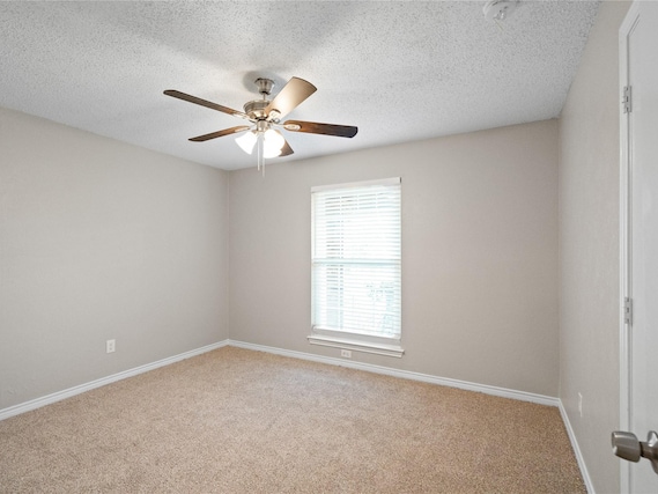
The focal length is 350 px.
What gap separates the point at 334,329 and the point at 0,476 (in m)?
2.87

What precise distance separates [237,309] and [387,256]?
7.40 ft

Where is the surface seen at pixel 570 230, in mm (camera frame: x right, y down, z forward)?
(1650, -111, 2403)

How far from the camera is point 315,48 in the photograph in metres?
1.93

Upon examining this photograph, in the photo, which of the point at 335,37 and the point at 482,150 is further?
the point at 482,150

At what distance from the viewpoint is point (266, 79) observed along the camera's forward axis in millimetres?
2226

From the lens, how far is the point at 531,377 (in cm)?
304

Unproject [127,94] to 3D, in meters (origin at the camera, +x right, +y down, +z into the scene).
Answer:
(-1.46, -1.11, 2.47)

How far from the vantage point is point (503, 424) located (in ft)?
8.60

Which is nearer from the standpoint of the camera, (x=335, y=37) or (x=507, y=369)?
(x=335, y=37)

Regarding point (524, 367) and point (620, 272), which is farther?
point (524, 367)

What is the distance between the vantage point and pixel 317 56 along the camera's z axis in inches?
79.3

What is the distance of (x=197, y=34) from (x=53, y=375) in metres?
3.02

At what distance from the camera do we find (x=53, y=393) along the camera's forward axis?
9.61 ft

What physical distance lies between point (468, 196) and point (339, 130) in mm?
1663

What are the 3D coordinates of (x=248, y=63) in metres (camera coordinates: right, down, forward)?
(-0.49, -1.10, 2.07)

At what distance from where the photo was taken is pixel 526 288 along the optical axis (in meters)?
3.07

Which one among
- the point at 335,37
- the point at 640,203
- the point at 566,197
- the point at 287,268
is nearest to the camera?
the point at 640,203

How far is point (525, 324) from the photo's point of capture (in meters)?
3.08

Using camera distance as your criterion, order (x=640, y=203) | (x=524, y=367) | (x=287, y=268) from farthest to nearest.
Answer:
(x=287, y=268)
(x=524, y=367)
(x=640, y=203)

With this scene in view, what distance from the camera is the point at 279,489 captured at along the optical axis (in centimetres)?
188

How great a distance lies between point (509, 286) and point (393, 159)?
1.67m

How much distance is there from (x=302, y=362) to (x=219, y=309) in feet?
4.67
